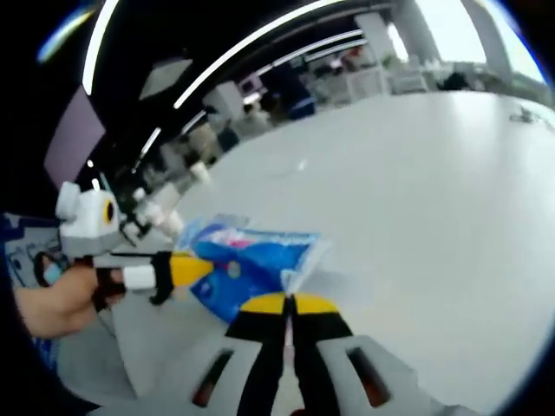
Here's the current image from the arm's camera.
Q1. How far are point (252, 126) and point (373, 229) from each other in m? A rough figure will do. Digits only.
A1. 3.01

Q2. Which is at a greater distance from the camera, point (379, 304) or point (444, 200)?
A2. point (444, 200)

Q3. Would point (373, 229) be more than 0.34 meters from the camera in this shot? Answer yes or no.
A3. No

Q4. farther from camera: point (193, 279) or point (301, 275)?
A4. point (193, 279)

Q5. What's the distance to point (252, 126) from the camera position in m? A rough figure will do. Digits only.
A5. 2.77

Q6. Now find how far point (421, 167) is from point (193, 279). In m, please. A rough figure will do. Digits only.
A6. 0.35

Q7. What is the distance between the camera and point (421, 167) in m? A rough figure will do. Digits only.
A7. 0.23

